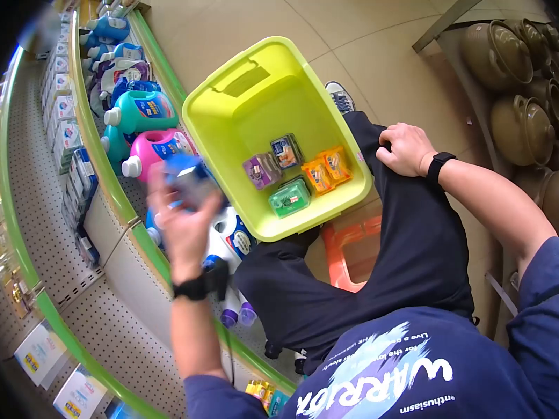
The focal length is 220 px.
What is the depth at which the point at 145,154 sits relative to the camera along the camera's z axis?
1.662ft

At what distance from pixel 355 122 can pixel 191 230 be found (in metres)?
0.516

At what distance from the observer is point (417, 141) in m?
0.286

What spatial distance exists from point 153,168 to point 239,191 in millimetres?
449

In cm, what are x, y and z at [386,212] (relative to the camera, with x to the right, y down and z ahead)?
(19.4, 0.4, 35.7)

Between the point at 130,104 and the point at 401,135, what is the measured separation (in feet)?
2.394

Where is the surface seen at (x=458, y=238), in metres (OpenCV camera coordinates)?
(0.290, 0.044, 0.257)

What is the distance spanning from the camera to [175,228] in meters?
0.270

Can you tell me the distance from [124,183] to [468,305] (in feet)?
2.924

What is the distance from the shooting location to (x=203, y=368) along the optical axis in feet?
0.864

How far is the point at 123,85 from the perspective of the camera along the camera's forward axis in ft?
1.700

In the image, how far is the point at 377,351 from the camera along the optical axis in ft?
0.657

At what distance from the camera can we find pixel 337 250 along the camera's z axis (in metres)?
0.704

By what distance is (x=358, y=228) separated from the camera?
28.42 inches

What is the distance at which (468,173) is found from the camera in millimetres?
203

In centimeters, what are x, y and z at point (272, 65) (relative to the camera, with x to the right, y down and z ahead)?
(-3.4, -45.9, 57.4)
